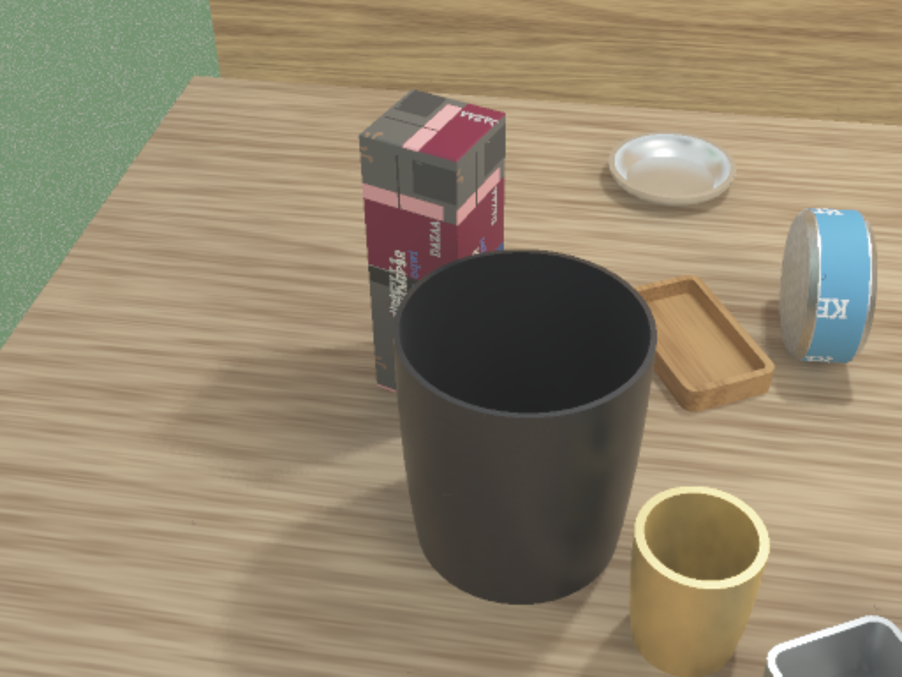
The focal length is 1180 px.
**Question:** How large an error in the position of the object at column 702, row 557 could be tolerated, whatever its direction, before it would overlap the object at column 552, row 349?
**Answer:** Approx. 1.5cm.

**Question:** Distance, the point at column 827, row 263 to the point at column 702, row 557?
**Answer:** Approx. 18.3cm.

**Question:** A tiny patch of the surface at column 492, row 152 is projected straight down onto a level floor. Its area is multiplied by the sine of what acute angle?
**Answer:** Approx. 0 deg.

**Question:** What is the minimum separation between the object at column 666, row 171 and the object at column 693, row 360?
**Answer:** Approx. 8.1cm.

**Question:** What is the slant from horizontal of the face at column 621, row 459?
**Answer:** Approx. 88 deg.

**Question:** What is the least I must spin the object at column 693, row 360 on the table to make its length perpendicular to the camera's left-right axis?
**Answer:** Approx. 19 deg.

